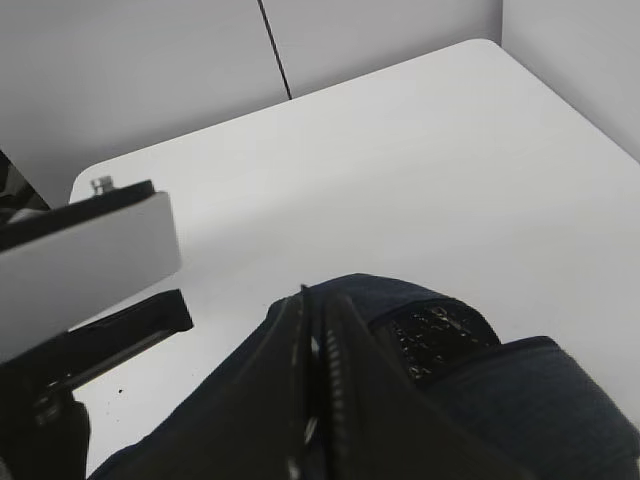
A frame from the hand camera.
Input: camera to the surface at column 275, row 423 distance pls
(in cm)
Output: Somewhere near 6.8 centimetres.
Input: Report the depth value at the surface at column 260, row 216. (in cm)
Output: About 55.2 centimetres from the camera.
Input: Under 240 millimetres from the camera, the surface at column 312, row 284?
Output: No.
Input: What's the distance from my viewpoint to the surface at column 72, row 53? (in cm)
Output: 63.7 centimetres, roughly.
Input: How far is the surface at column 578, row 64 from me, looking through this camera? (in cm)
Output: About 53.4 centimetres from the camera.
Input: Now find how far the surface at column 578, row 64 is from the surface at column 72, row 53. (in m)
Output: It comes to 0.609 metres.
